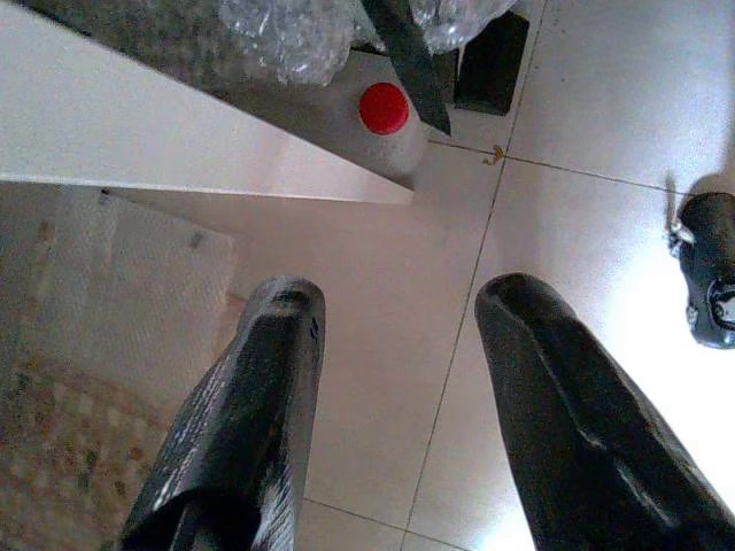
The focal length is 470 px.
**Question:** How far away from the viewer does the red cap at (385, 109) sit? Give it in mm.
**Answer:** 398 millimetres

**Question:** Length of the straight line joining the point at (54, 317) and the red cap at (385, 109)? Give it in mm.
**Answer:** 731 millimetres

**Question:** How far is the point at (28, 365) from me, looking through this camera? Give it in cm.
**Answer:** 83.0 centimetres

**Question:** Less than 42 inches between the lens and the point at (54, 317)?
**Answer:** yes

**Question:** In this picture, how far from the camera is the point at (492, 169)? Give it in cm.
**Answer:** 62.9 centimetres

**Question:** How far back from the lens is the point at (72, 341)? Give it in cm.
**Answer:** 80.6 centimetres

